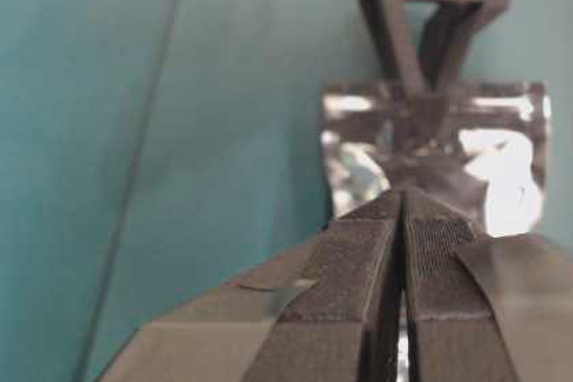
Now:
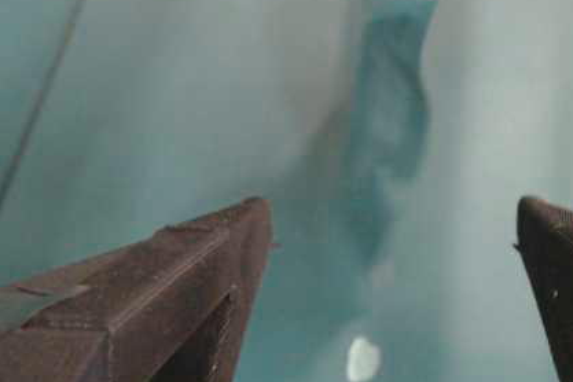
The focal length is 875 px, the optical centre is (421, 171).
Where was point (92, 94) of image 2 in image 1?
[160, 221]
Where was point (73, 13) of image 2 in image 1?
[135, 150]
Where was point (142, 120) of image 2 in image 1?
[206, 238]
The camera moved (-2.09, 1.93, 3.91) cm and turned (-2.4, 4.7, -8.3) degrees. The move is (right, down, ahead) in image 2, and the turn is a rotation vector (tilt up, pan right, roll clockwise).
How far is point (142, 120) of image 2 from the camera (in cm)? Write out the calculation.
Match in image 1: (206, 238)
Lens distortion: small
Without the rotation = (206, 238) rotated by (2.4, -4.7, 8.3) degrees = (124, 165)
Shift in y = 165 - 120 = 45 px
Pixels from centre = 165 - 171 = -6 px
Depth = (focal length * move down - pixels from centre * move ahead) / shift = (875 * 1.93 - (-6) * 3.91) / 45 = (1688.75 - (-23.46)) / 45 = 1712.21 / 45 = 38.0 cm
